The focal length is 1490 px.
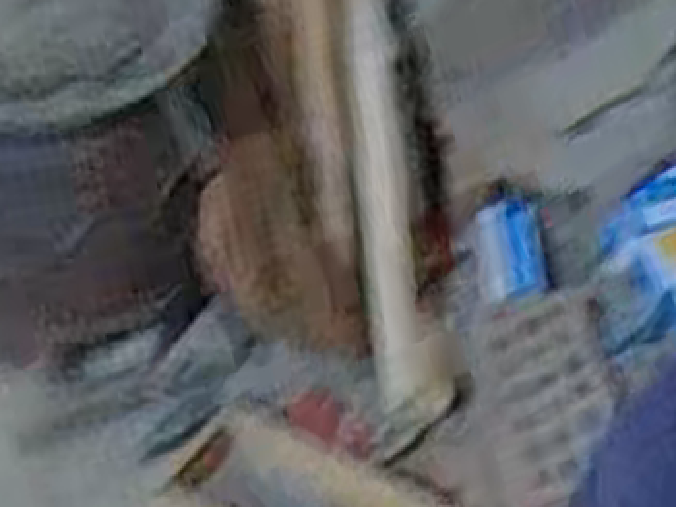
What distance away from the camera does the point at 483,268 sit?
1591 millimetres

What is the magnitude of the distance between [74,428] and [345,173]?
0.37m

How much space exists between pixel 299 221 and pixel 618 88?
0.34 metres

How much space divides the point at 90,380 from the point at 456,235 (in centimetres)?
41.7

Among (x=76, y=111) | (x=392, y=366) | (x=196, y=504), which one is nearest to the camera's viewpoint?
(x=76, y=111)

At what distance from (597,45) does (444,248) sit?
296 millimetres

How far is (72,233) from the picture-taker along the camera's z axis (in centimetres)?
130.7

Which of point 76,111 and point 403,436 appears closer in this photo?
point 76,111

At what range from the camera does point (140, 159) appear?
49.79 inches

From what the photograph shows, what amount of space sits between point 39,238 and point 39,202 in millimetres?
43

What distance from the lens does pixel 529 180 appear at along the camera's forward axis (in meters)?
1.58

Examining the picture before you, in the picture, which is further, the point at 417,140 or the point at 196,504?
the point at 417,140

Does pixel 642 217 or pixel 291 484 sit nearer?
pixel 291 484

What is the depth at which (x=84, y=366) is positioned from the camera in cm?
141.9

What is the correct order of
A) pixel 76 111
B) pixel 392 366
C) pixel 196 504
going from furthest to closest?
pixel 392 366 → pixel 196 504 → pixel 76 111

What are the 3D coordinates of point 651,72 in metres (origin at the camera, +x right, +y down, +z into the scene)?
(0.297, -0.171, 1.429)

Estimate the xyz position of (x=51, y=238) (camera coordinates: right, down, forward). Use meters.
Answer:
(-0.252, -0.013, 1.307)

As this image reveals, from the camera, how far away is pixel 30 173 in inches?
49.16

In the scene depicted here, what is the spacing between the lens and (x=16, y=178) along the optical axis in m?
1.25

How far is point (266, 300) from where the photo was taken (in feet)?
4.88

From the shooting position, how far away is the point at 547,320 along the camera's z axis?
1.42 metres

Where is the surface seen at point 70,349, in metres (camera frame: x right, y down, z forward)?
(-0.253, 0.091, 1.405)

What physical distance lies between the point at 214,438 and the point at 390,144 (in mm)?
353
